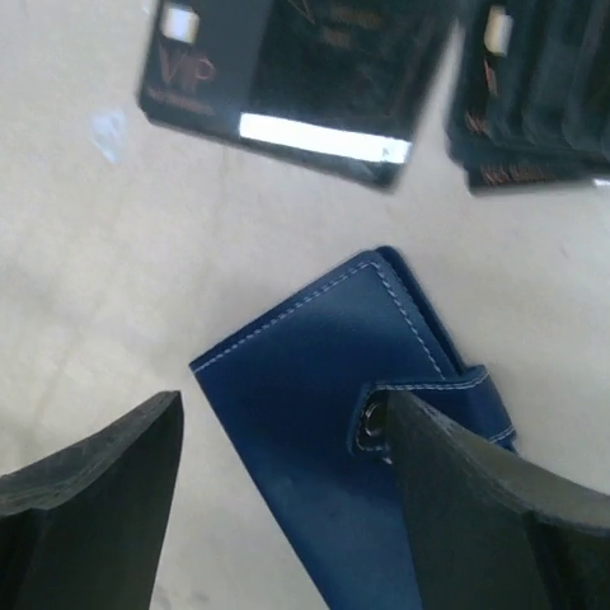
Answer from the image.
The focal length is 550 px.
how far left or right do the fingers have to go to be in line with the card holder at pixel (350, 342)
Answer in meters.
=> right 0.017
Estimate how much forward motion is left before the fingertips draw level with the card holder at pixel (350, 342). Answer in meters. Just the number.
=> 0.007
